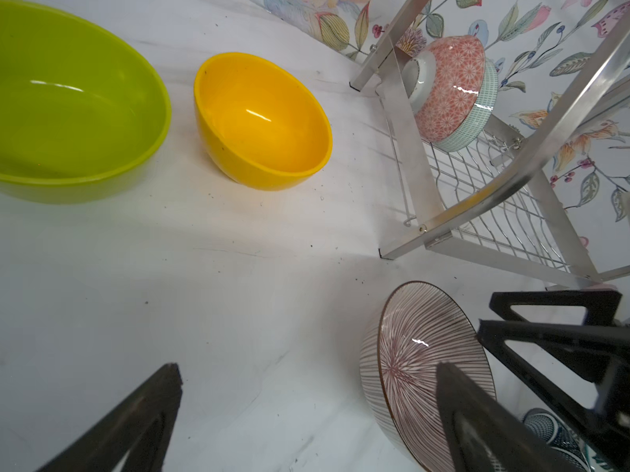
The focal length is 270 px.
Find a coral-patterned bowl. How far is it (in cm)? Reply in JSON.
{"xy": [450, 89], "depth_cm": 29.5}
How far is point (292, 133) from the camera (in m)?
0.251
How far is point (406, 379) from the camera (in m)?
0.222
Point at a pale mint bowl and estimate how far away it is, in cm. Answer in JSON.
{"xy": [471, 126], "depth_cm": 32.5}
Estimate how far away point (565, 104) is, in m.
0.164
